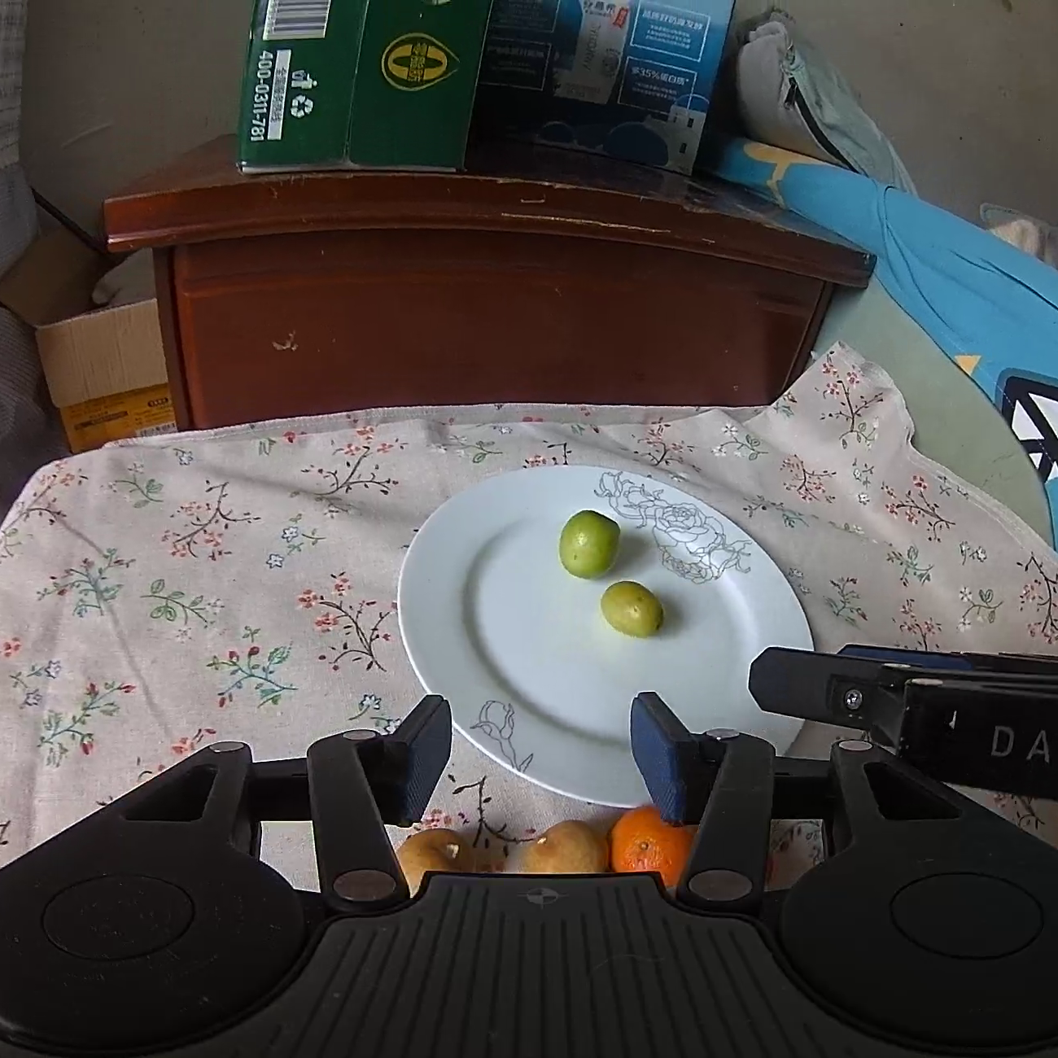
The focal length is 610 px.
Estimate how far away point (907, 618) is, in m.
0.34
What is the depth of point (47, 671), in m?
0.20
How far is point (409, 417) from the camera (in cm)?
36.0
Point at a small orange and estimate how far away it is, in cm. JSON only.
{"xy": [645, 843], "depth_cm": 19.1}
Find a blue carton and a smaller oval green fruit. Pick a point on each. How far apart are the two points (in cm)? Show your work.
Blue carton: pixel (608, 73), depth: about 40.8 cm
Smaller oval green fruit: pixel (631, 609), depth: about 27.3 cm
Difference across the image: about 45.6 cm
Depth difference = 40.8 - 27.3 = 13.5 cm
Straight-line distance = sqrt(difference across the image^2 + depth difference^2) = sqrt(45.6^2 + 13.5^2) = 47.6 cm
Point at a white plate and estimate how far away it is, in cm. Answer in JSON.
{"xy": [543, 692], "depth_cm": 25.4}
